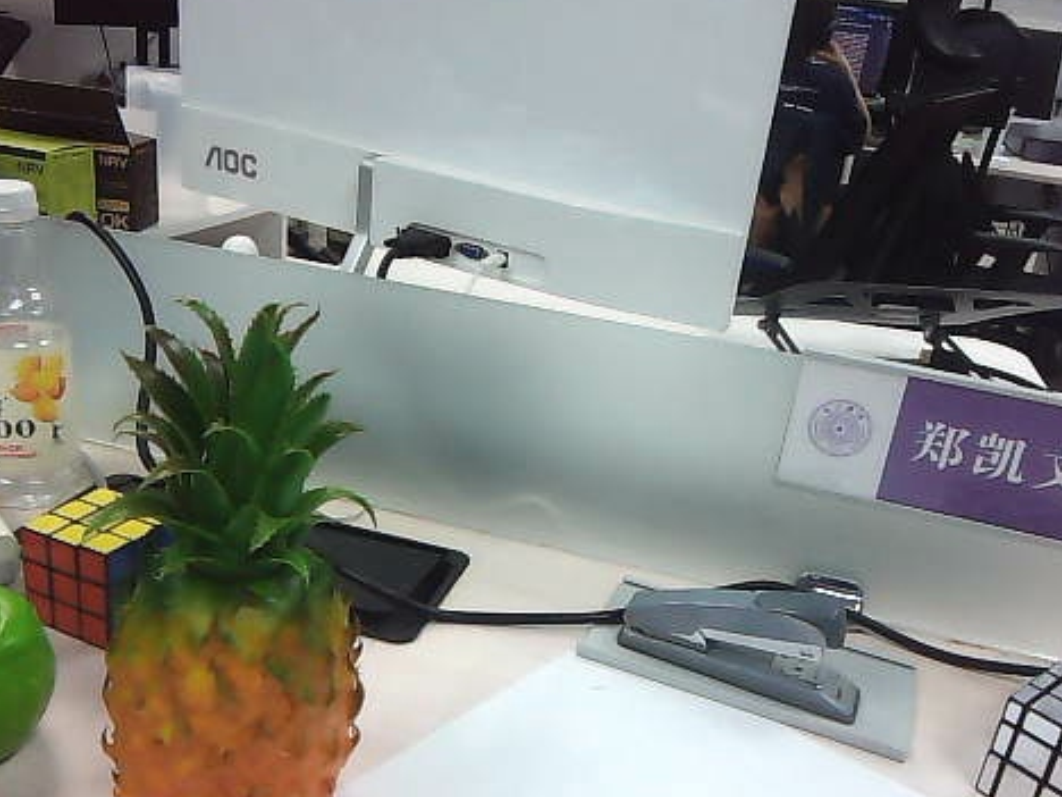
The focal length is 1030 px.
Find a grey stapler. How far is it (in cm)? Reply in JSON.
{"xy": [761, 641], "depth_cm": 55.9}
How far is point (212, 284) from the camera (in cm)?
69.0
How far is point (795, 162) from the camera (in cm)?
306.0
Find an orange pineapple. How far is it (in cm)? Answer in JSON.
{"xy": [232, 693], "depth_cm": 37.9}
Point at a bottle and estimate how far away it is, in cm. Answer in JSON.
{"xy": [14, 346], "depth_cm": 63.2}
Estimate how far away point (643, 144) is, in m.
0.723
